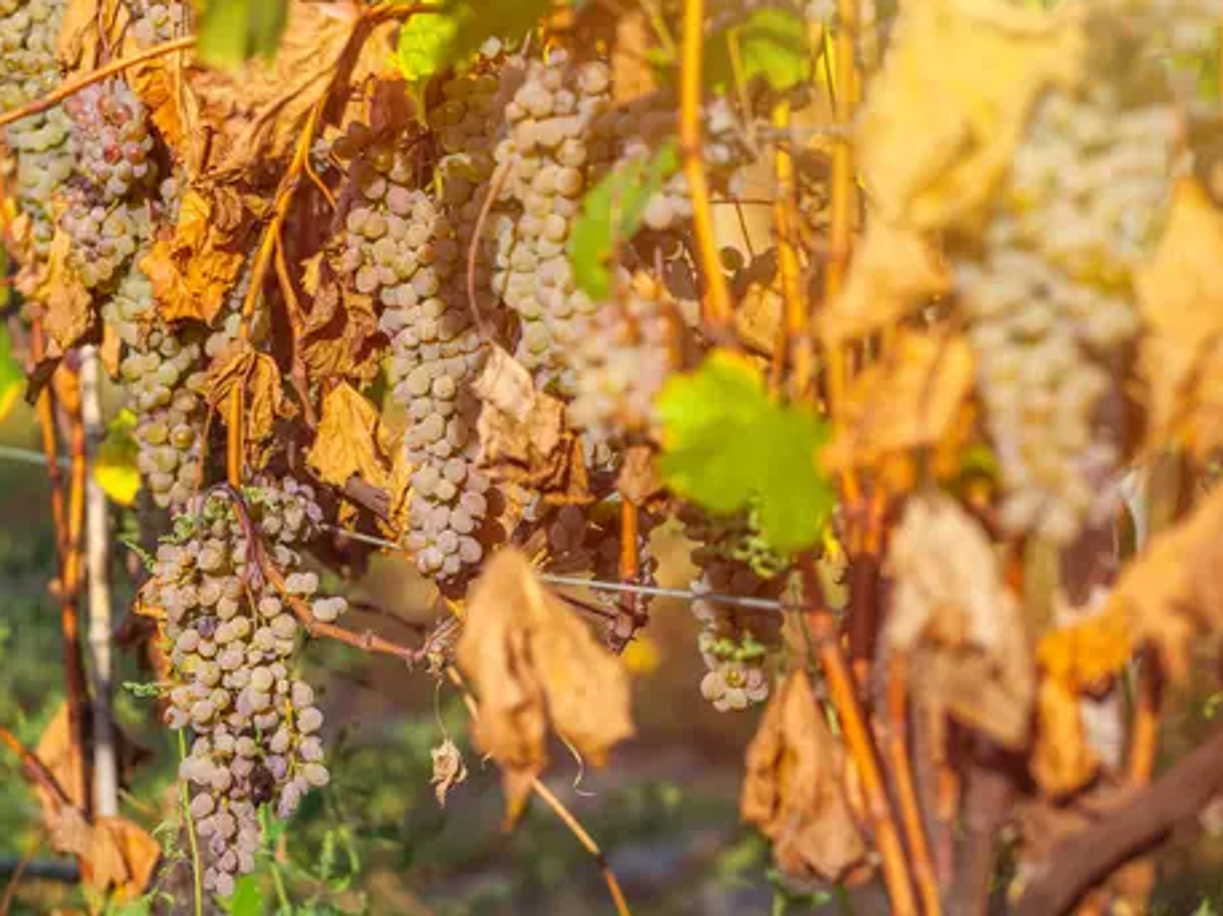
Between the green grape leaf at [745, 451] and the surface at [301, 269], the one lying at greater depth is the surface at [301, 269].
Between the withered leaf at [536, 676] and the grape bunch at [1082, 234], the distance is 299 millimeters.
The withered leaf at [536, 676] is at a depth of 1021 millimeters.
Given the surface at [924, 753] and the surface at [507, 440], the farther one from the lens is the surface at [507, 440].
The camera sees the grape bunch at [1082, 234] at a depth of 883 millimeters.
